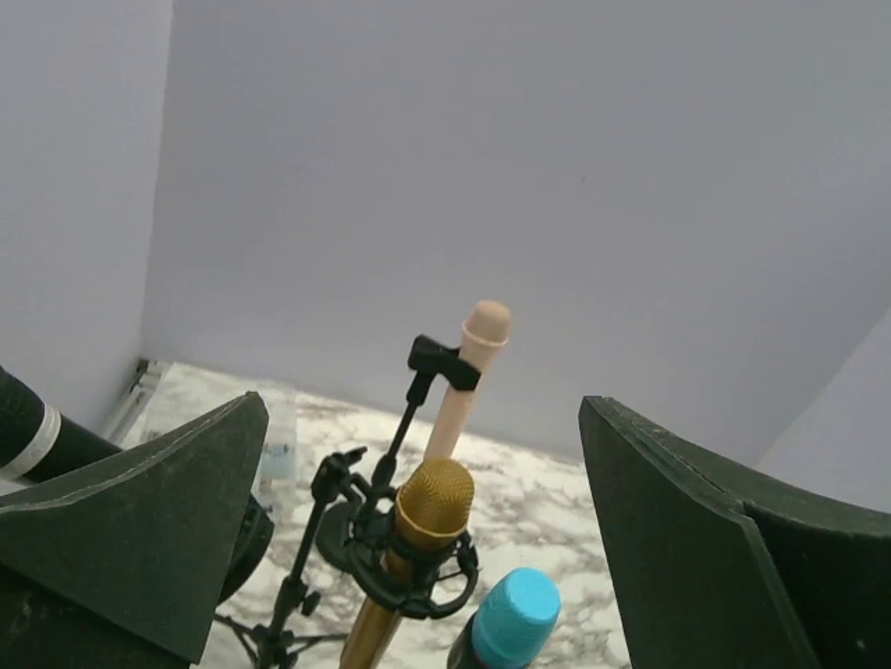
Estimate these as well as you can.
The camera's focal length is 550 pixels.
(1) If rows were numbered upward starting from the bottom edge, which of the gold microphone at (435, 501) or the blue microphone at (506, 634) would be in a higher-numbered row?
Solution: the gold microphone
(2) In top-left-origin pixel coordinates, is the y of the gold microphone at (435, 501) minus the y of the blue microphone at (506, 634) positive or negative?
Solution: negative
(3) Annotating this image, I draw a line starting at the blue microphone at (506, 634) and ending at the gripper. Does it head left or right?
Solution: left
